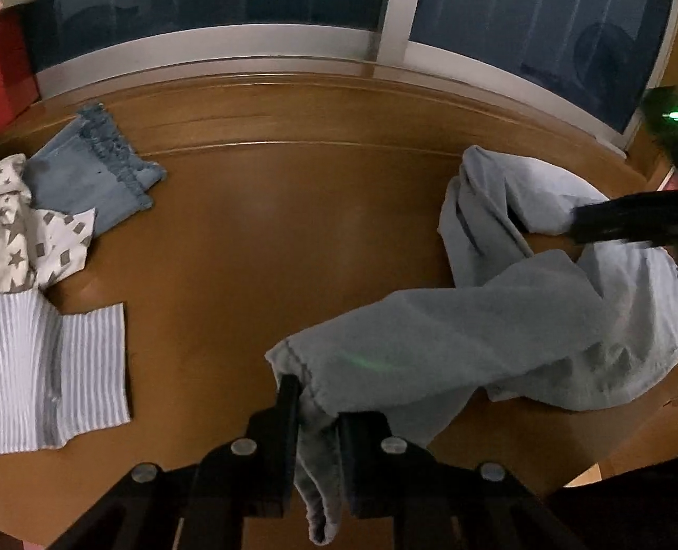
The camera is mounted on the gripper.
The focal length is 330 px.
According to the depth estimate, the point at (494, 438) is 18.6 centimeters from the camera.
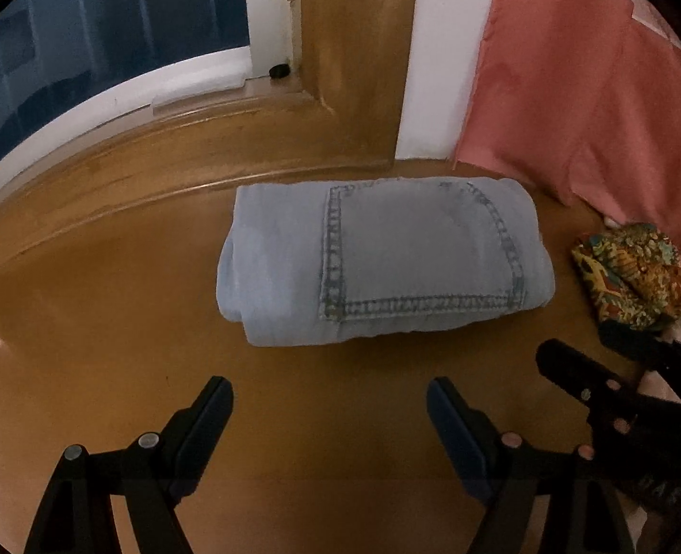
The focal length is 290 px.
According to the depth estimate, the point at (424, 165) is 34.5 centimeters from the camera.
